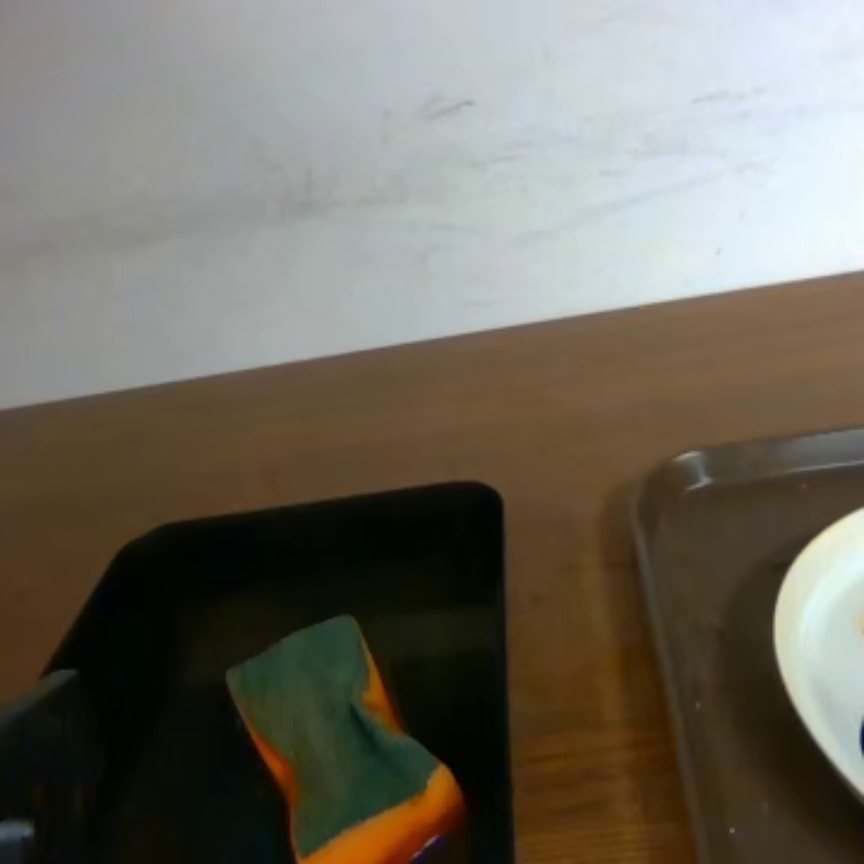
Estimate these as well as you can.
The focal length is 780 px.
required lateral move for the brownish tray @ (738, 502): right
the sponge position wrt fingertips (millimeters): left by 37, down by 141, forward by 103
axial distance tip to the brownish tray (millimeters): 260
